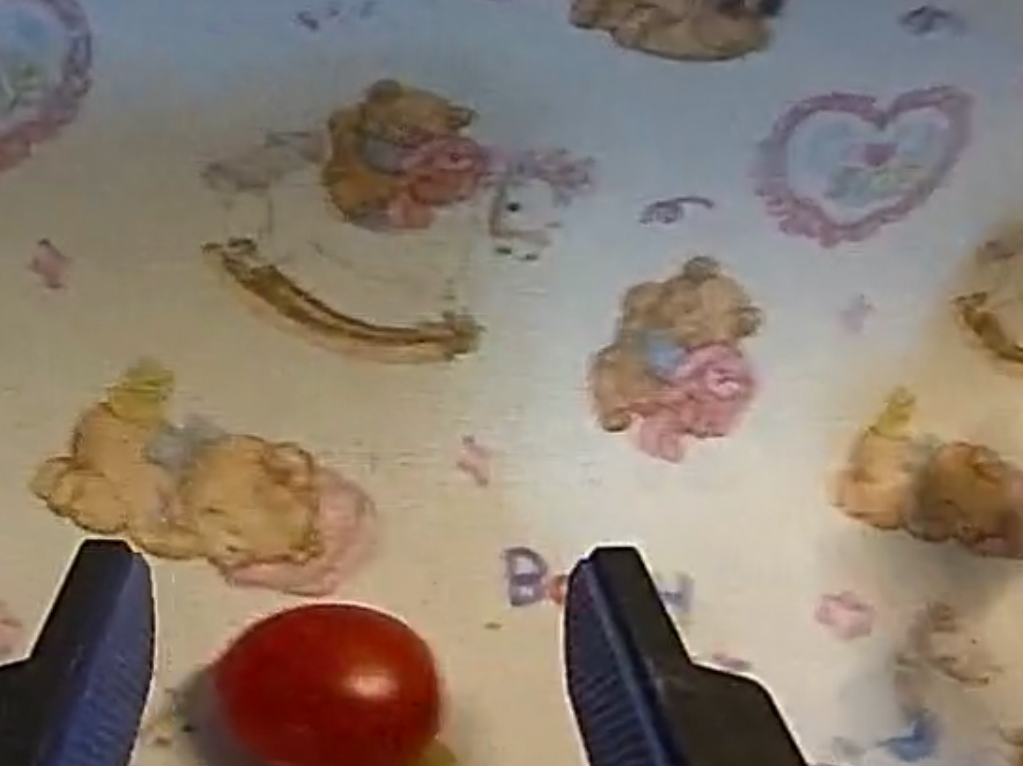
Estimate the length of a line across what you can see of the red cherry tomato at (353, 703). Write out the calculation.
Real span: about 2.9 cm
Endpoints: (208, 703), (443, 703)
Span in pixels = 443 - 208 = 235 px
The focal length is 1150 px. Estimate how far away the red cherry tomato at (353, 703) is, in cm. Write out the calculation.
Distance from the camera = focal length * real span / span in pixels = 1150 * 2.9 / 235 = 14.2 cm
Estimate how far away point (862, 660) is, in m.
0.165
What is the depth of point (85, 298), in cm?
16.4
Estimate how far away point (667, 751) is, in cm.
8.0
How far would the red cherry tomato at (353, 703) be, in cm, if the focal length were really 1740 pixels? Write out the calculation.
Distance from the camera = focal length * real span / span in pixels = 1740 * 2.9 / 235 = 21.5 cm
